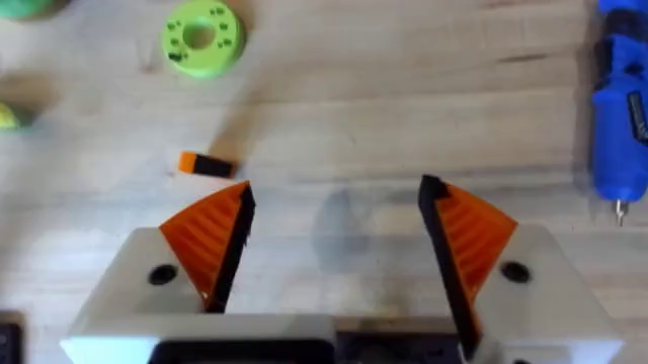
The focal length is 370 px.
pixel 165,177/pixel 619,69 closer to camera - Pixel 619,69.
pixel 396,278/pixel 181,82 closer to camera - Pixel 396,278.
pixel 90,260/the screwdriver at 619,101 closer to camera - The screwdriver at 619,101.
pixel 591,86 camera depth - 38 centimetres.
3D dist the screwdriver at 619,101 to pixel 619,69 - 3 centimetres.
